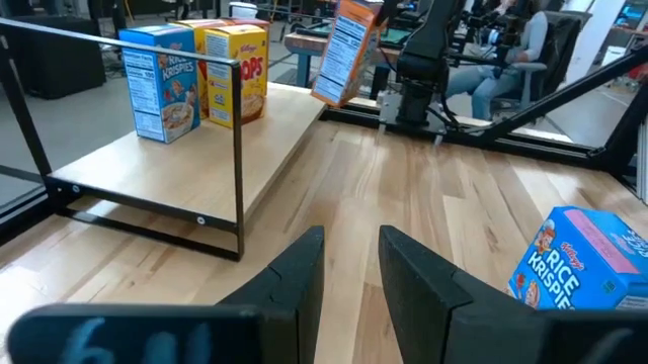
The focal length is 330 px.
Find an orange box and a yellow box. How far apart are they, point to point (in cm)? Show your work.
Orange box: pixel (354, 38), depth ≈ 38.0 cm
Yellow box: pixel (237, 41), depth ≈ 39.9 cm
Offset across the image ≈ 14.2 cm
Depth offset = 39.9 - 38.0 = 1.9 cm
Straight-line distance = √(offset across the image² + depth offset²) = √(14.2² + 1.9²) = 14.3 cm
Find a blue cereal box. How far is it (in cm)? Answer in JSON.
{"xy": [581, 271], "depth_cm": 18.9}
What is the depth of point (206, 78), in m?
0.43
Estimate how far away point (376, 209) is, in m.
0.40
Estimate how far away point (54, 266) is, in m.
0.27
